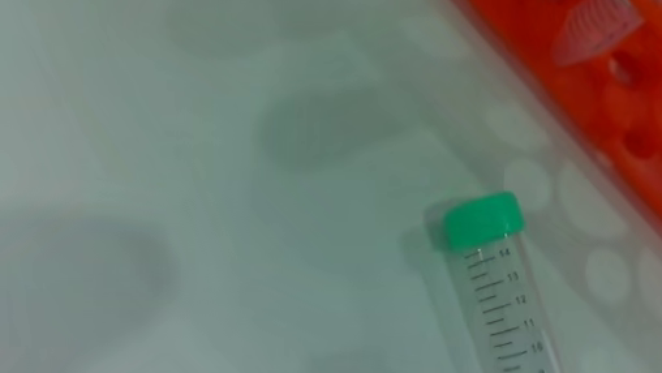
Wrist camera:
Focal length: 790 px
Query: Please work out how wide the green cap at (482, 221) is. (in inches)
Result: 0.5
